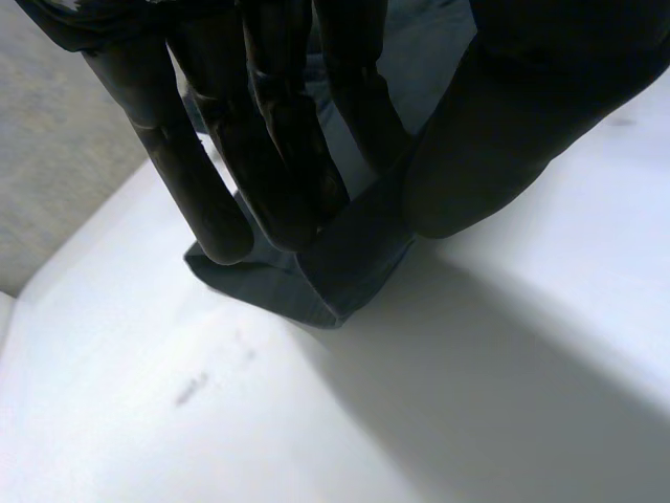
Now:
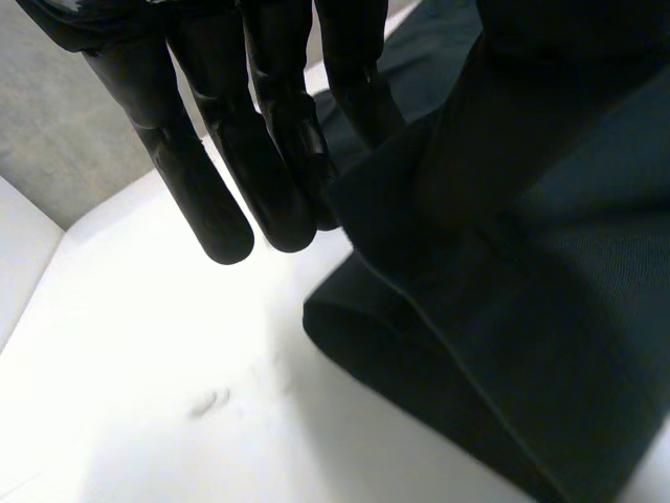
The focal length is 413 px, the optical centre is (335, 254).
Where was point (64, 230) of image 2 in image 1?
[15, 296]
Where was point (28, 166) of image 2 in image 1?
out of view
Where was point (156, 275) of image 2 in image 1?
[119, 306]
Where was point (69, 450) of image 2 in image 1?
[75, 471]
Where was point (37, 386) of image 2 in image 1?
[28, 435]
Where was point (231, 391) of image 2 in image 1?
[207, 373]
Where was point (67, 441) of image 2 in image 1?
[71, 466]
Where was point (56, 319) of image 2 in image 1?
[30, 375]
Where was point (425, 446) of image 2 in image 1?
[364, 356]
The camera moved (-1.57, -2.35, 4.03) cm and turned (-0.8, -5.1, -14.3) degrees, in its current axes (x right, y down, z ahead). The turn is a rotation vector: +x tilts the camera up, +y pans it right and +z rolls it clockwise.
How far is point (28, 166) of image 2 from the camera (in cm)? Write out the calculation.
Same point in image 1: out of view, so can't triangulate
Estimated depth ≈ 64.6 cm
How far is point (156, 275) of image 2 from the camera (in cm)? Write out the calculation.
Same point in image 1: (119, 306)
Lens distortion: small
Corrected for the turn = (119, 306) rotated by (0.8, 5.1, 14.3) degrees = (159, 250)
Parallax in y = 250 - 275 = -25 px
Pixels from centre = 250 - 254 = -4 px
Depth = (focal length × move down - pixels from centre × move ahead) / parallax = (413 × (-2.35) - (-4) × 4.03) / (-25) = (-970.55 - (-16.12)) / (-25) = -954.43 / (-25) = 38.2 cm
